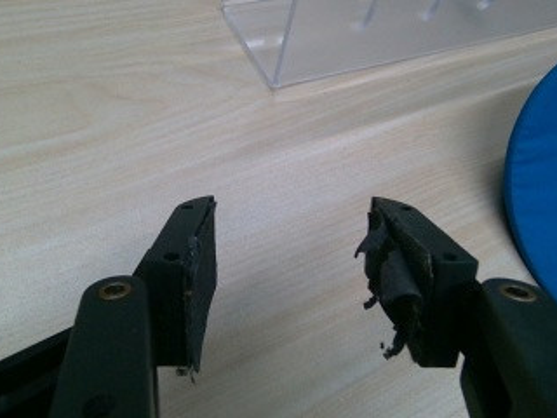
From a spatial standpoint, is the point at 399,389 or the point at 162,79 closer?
the point at 399,389

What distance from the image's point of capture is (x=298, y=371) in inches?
4.59

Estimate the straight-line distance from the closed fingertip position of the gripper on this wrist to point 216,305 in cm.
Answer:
3.5

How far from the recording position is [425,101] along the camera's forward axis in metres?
0.19

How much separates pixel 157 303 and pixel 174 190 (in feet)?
0.25

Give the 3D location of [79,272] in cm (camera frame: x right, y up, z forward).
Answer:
(-6.4, -2.0, 11.8)

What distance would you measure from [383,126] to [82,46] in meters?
0.14

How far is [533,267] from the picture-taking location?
0.500 feet

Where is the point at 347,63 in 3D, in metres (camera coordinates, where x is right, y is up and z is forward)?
(0.033, 0.069, 0.182)

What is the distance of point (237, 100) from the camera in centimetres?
16.8

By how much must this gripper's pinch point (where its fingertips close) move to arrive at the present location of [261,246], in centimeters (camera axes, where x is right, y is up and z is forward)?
(-1.0, -0.6, 2.1)

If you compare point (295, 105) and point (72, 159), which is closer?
point (72, 159)

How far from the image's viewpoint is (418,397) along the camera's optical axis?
119 millimetres

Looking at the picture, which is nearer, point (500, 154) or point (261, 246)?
point (261, 246)

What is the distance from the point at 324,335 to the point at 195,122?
0.10 meters

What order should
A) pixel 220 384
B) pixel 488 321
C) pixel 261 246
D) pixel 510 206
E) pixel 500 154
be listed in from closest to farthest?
1. pixel 488 321
2. pixel 220 384
3. pixel 261 246
4. pixel 510 206
5. pixel 500 154

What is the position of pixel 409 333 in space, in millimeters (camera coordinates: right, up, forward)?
(27, -26, 79)

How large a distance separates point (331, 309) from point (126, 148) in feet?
0.32

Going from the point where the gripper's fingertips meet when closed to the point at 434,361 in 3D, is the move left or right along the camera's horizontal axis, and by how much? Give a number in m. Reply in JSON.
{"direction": "right", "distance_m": 0.027}

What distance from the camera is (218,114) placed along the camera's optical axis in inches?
6.37

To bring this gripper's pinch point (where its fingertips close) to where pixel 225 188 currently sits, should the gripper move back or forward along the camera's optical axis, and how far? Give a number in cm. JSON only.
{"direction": "forward", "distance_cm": 3.0}

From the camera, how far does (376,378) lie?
0.393 feet

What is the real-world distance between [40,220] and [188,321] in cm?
8.4

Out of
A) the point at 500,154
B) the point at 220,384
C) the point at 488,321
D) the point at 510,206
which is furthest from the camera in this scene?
the point at 500,154

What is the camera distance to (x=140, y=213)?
132mm

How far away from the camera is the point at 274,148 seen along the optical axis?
0.520ft

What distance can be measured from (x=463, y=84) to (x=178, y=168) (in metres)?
0.16
